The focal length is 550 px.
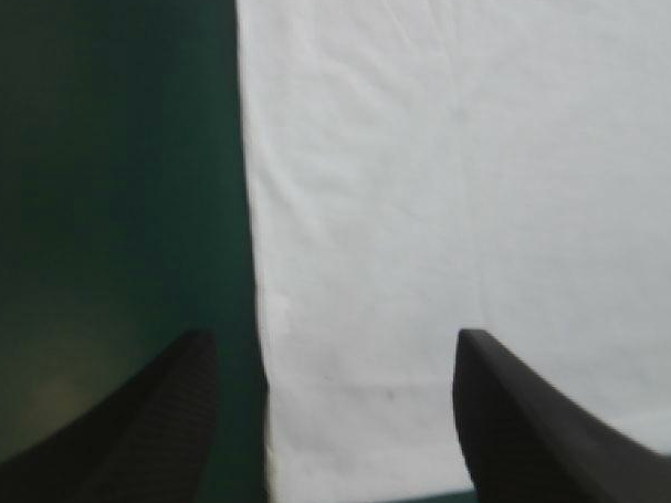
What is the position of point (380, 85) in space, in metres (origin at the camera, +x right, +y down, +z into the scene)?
(0.027, -0.100, 0.326)

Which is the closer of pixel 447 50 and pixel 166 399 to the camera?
pixel 166 399

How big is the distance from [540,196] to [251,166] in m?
0.17

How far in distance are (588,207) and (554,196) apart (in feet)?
0.07

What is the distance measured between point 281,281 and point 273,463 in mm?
93

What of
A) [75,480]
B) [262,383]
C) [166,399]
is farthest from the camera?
[262,383]

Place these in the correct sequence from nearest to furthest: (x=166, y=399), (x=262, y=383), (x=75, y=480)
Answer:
(x=75, y=480), (x=166, y=399), (x=262, y=383)

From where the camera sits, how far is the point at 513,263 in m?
0.32

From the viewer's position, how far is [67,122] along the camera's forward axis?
310mm

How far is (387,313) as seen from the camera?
0.31 metres

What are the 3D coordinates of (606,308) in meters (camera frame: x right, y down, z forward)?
(0.153, 0.032, 0.314)

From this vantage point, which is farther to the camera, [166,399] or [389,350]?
[389,350]

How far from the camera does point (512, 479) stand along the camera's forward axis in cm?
9.0

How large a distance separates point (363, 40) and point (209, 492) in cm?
26.8

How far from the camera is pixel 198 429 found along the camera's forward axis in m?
0.11

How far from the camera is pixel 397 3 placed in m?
0.33

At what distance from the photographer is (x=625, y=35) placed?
340 mm

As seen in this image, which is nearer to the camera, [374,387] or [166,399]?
[166,399]

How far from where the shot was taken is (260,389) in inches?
11.65

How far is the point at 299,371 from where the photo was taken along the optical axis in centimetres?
29.7

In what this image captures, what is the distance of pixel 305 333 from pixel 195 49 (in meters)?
0.18

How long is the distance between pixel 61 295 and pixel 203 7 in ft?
0.61

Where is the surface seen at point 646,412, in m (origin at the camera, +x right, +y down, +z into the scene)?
(0.170, 0.088, 0.307)
